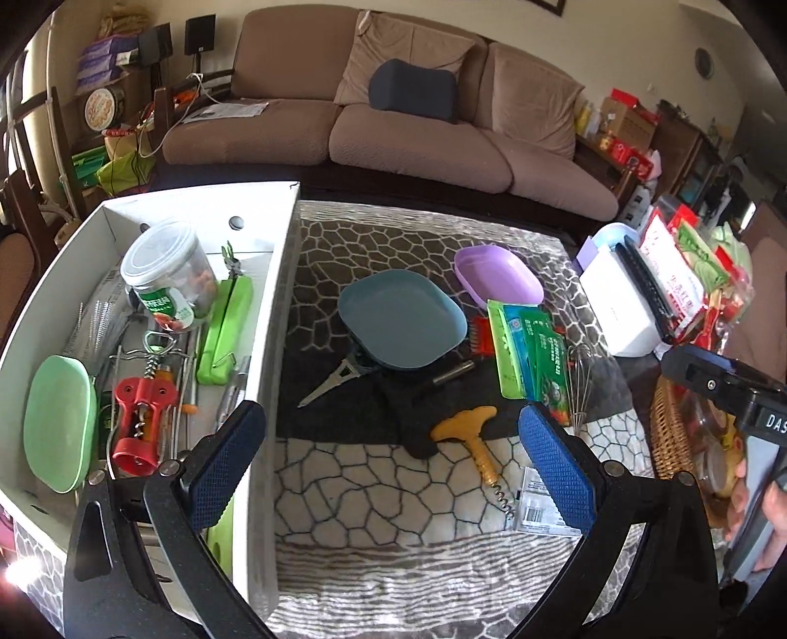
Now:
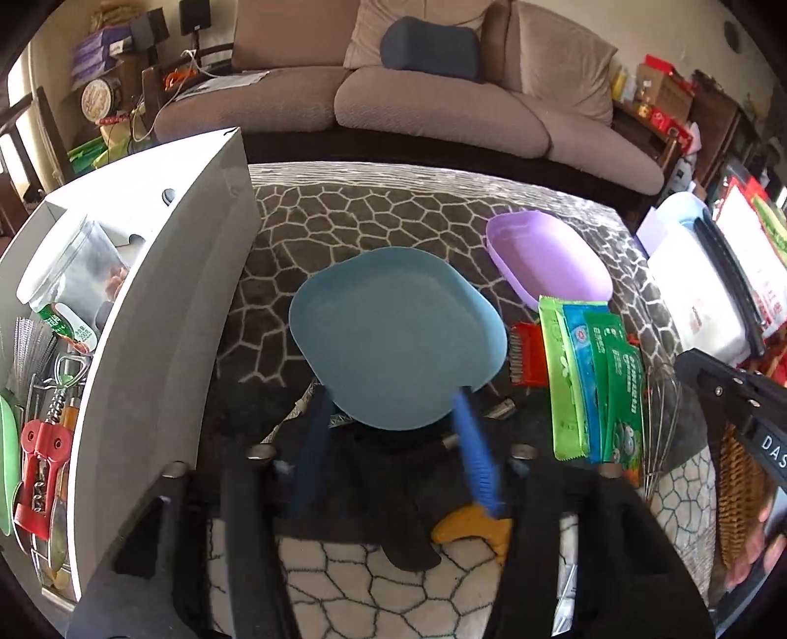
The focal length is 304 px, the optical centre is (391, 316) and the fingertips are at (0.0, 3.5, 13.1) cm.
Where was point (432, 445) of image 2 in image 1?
[427, 382]
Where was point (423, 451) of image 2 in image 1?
[422, 386]
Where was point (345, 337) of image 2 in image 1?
[371, 321]
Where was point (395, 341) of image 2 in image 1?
[401, 325]
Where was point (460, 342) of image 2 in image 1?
[438, 326]
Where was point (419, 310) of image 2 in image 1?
[413, 307]
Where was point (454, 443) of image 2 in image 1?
[439, 381]
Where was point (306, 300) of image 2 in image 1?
[345, 300]
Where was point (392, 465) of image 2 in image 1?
[404, 394]
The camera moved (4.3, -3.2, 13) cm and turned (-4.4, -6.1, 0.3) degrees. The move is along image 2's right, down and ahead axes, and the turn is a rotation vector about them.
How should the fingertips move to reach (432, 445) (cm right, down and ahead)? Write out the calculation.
Same point in image 1: (427, 382)
Lens distortion: too large to triangulate
Depth by eye ≈ 16.4 cm
Right of the camera ≈ 2.4 cm
Down from the camera ≈ 7.5 cm
From the fingertips = (right, down, depth) - fingertips = (2.4, 7.5, 16.4) - (0.0, 3.5, 13.1) = (2.4, 4.0, 3.3) cm
Would closing now pinch that exact spot? no
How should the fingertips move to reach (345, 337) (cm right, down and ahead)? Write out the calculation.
Same point in image 1: (371, 321)
Lens distortion: small
Without the rotation = (371, 321) rotated by (4.4, 6.1, -0.3) degrees = (403, 298)
Shift in x = 403 - 345 = 58 px
Pixels from centre = 403 - 391 = 12 px
Depth = (focal length · move right - pixels from centre · move ahead) / shift = (304 · 4.3 - 12 · 13) / 58 = (1307.2 - 156) / 58 = 1151.2 / 58 = 19.8 cm
Right of the camera = (x - centre x) · depth / focal length = (345 - 391) · 19.8 / 304 = -3.0 cm
Down from the camera = (y - centre y) · depth / focal length = (337 - 316) · 19.8 / 304 = 1.4 cm
From the fingertips = (right, down, depth) - fingertips = (-3.0, 1.4, 19.8) - (0.0, 3.5, 13.1) = (-3.0, -2.1, 6.7) cm
Would closing now pinch that exact spot? no
